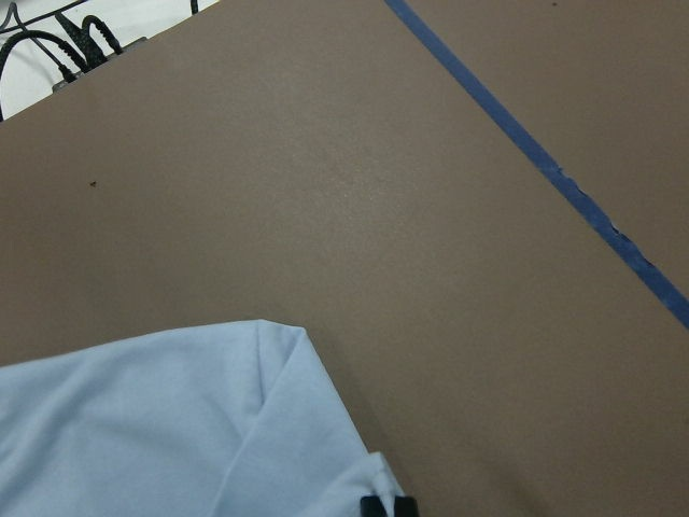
- Would you say the point at 162,475 or the point at 229,86 is farther from the camera? Answer in a sentence.
- My answer is the point at 229,86.
- Where along the depth axis is the point at 466,24, counting from the camera? Tell me briefly.
- 30.5 cm, roughly.
- camera to the point at 242,96 longer than camera to the point at 48,329?
- Yes.
- What's the depth of the point at 571,78 in this frame? Tell me briefly.
- Around 28.3 cm.
- How far away from the viewer does the point at 229,319 sit? Tell me briefly.
- Close to 25.3 cm.
- I'm wondering how far the point at 242,96 is from the point at 229,86. Tell me briefly.
- Around 1.2 cm, point to point.
